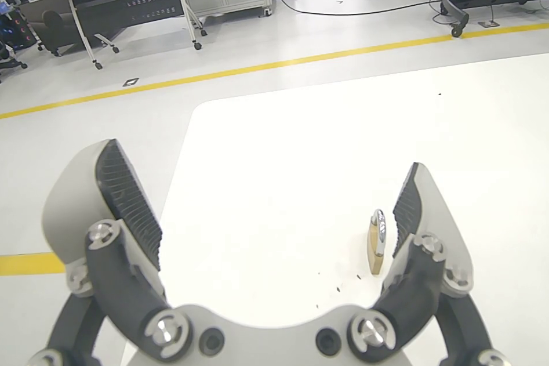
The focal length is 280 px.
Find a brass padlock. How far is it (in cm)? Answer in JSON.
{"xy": [377, 243], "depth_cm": 25.2}
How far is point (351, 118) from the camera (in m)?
0.426
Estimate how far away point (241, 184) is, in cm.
36.9
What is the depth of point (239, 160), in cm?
40.1
